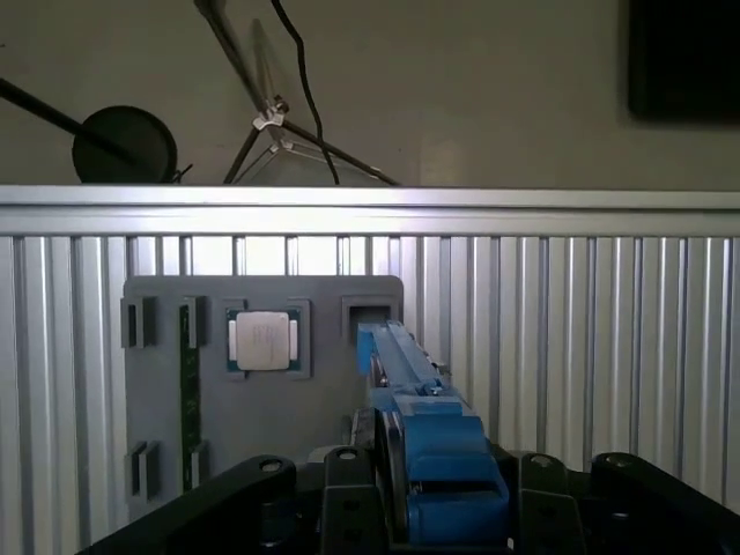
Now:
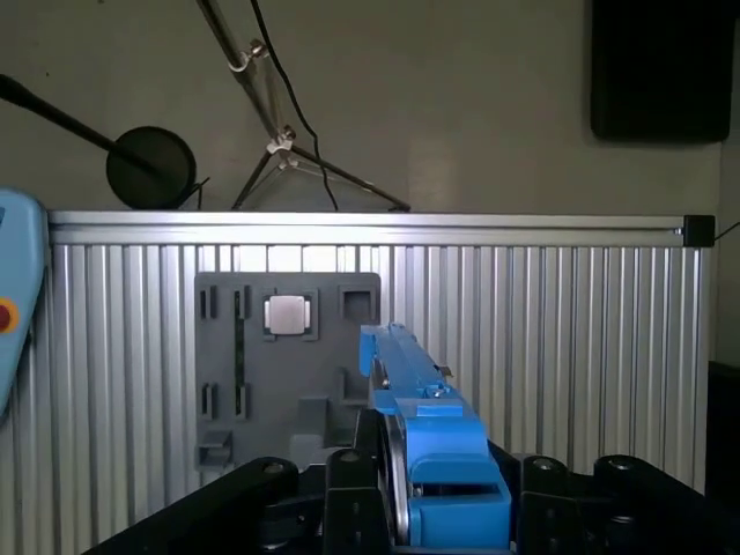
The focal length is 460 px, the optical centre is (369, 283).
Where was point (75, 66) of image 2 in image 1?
[36, 36]
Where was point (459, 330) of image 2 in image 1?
[516, 358]
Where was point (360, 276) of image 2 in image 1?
[371, 281]
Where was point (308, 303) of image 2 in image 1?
[294, 322]
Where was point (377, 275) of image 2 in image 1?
[397, 280]
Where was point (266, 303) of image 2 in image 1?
[231, 322]
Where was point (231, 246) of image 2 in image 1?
[180, 238]
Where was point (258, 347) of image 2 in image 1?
[220, 388]
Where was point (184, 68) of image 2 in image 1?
[162, 40]
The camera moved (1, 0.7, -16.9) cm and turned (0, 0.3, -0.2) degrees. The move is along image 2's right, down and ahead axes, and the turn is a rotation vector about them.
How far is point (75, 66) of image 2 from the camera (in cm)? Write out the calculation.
In image 1: (36, 36)
Lens distortion: small
Without the rotation = (36, 36) rotated by (0, -0.3, 0.2) degrees = (33, 34)
Disparity in x = 33 - 75 = -42 px
Pixels from centre = 33 - 369 = -336 px
Depth = (focal length * move right - pixels from centre * move ahead) / disparity = (460 * 1 - (-336) * (-16.9)) / (-42) = (460 - 5678.4) / (-42) = -5218.4 / (-42) = 124.2 cm
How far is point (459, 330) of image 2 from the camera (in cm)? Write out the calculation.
In image 1: (516, 358)
Lens distortion: small
Without the rotation = (516, 358) rotated by (0, -0.3, 0.2) degrees = (513, 358)
Disparity in x = 513 - 459 = 54 px
Pixels from centre = 513 - 369 = 144 px
Depth = (focal length * move right - pixels from centre * move ahead) / disparity = (460 * 1 - 144 * (-16.9)) / 54 = (460 - (-2433.6)) / 54 = 2893.6 / 54 = 53.6 cm
